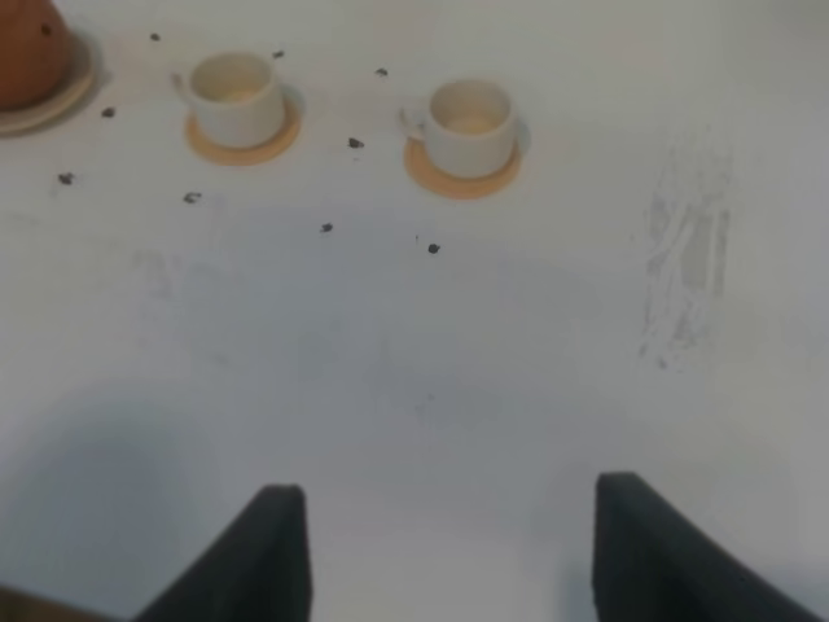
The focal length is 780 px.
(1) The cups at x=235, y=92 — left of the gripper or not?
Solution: Yep.
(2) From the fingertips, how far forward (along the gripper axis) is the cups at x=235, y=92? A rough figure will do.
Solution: 16 inches.
